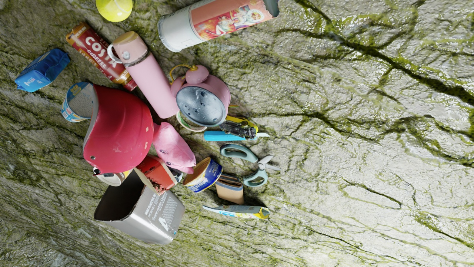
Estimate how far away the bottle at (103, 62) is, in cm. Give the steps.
Edges: (72, 28), (135, 87)
Actual size parallel to the image plane ≈ 19.5 cm
Apparent size = √((135 − 72)² + (87 − 28)²) = 86 px
Focal length ≈ 340 px
Distance = focal length × actual size ÷ apparent size = 340 × 19.5 ÷ 86 = 77.1 cm
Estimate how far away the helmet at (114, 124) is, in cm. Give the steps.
Edges: (118, 89), (118, 173)
Actual size parallel to the image plane ≈ 20.6 cm
Apparent size = 173 − 89 = 84 px
Distance = focal length × actual size ÷ apparent size = 340 × 20.6 ÷ 84 = 83.4 cm
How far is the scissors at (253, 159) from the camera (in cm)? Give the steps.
Edges: (227, 143), (260, 186)
Actual size parallel to the image plane ≈ 14.2 cm
Apparent size = √((260 − 227)² + (186 − 143)²) = 54 px
Distance = focal length × actual size ÷ apparent size = 340 × 14.2 ÷ 54 = 89.4 cm
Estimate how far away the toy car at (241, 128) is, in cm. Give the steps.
Edges: (219, 125), (256, 136)
Actual size parallel to the image plane ≈ 9.0 cm
Apparent size = √((256 − 219)² + (136 − 125)²) = 39 px
Distance = focal length × actual size ÷ apparent size = 340 × 9.0 ÷ 39 = 78.5 cm
